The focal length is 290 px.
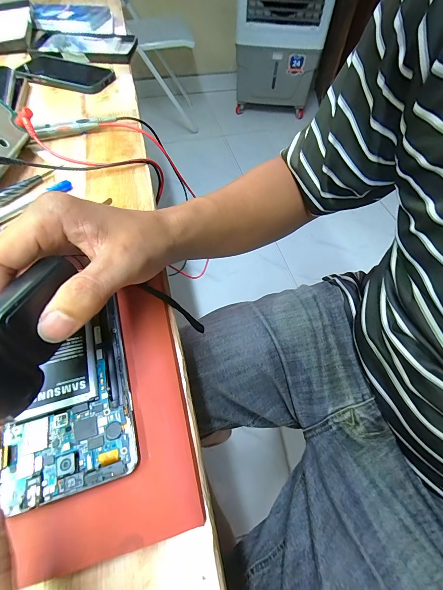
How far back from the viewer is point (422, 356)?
25.4cm

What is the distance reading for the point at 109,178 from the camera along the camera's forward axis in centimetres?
33.1

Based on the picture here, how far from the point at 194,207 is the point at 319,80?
7.086 ft

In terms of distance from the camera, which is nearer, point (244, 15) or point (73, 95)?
point (73, 95)

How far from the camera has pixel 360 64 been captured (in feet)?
0.770

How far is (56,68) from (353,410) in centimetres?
69.0

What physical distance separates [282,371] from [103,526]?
0.811 feet

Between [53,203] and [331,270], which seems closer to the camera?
[53,203]

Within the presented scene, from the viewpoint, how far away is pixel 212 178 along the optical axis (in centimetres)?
175.1

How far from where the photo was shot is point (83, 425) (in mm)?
177

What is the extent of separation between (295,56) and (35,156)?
1806 mm

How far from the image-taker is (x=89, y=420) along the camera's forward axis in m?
0.179

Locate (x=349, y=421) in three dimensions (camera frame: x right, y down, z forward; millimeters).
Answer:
(139, 137, 309)

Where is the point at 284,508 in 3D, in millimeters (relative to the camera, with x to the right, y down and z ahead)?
(82, 277, 372)

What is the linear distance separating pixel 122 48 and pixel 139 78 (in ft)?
5.644

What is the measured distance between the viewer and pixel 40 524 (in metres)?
0.156

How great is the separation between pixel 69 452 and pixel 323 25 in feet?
6.762

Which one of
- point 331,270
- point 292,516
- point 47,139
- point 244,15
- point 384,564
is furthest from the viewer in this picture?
point 244,15

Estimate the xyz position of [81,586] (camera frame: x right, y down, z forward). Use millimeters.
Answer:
(-73, 151, 148)

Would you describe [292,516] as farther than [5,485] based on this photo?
Yes

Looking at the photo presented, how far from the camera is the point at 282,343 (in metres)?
0.359

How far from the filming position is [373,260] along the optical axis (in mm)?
1224

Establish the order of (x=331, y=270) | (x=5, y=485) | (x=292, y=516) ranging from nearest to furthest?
1. (x=5, y=485)
2. (x=292, y=516)
3. (x=331, y=270)
